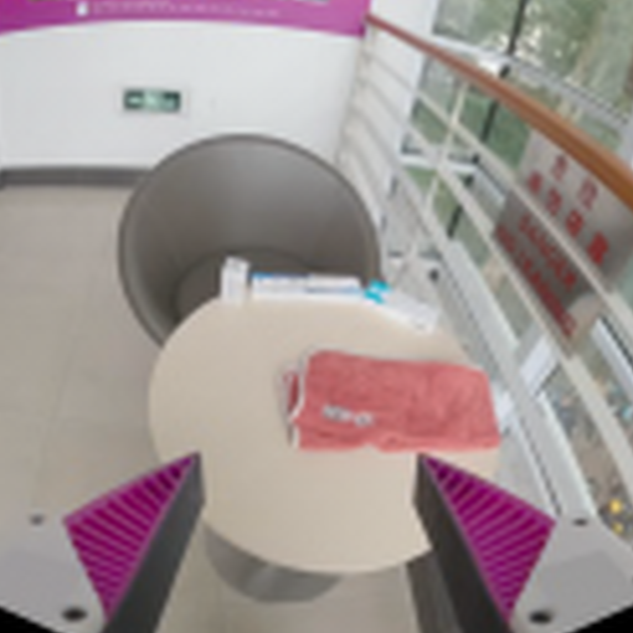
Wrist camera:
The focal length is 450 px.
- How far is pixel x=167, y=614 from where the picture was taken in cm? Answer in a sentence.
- In this image, the depth of pixel x=167, y=614 is roughly 106.6 cm.
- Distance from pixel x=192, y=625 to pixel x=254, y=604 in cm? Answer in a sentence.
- The straight-line distance between pixel x=254, y=604 and pixel x=192, y=625 is 20.3 cm.
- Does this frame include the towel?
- yes
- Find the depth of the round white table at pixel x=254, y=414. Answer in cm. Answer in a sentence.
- From where the picture was taken, the round white table at pixel x=254, y=414 is about 69.8 cm away.
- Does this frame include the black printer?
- no
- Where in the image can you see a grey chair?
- x=244, y=223
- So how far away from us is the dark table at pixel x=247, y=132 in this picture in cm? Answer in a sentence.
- This photo doesn't show any dark table.
